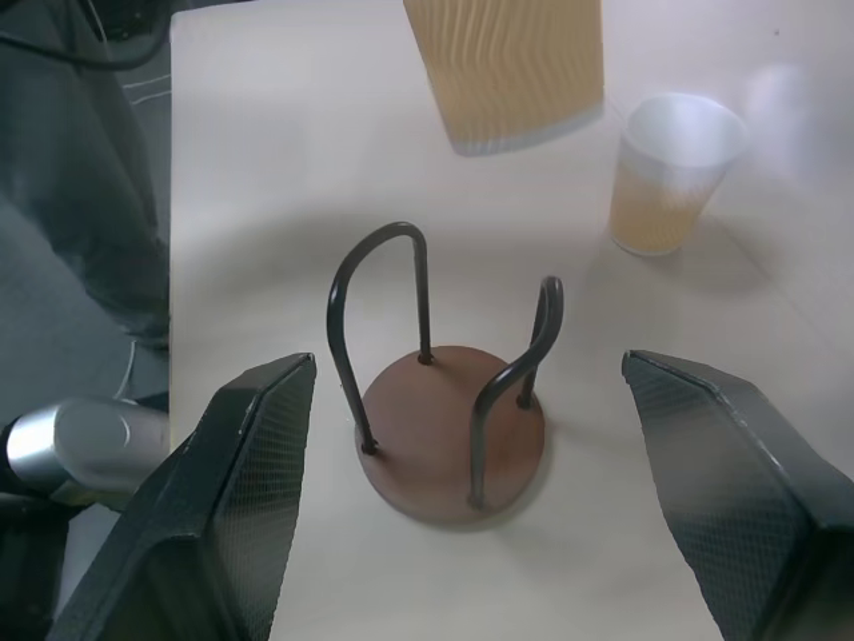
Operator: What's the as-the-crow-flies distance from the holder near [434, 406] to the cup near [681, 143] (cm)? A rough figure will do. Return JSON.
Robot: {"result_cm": 23}
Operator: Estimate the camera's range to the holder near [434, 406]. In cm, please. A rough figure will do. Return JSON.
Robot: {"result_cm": 29}
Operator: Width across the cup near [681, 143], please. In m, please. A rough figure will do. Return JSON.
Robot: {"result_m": 0.06}
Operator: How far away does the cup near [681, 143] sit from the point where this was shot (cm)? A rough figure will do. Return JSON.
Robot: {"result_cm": 33}
